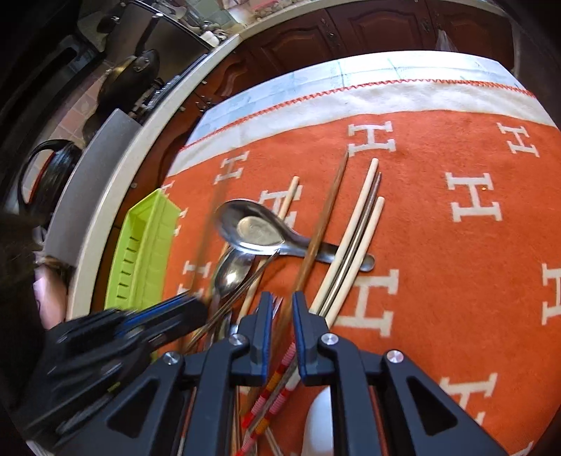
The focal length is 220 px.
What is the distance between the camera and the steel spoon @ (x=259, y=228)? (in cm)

It's about 16.7 centimeters away.

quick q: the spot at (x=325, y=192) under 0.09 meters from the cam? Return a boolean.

False

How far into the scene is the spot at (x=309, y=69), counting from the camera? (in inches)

It's about 11.7 inches away.

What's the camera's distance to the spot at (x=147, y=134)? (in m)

0.347 meters or so.

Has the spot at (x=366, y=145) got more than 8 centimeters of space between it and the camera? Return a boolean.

True

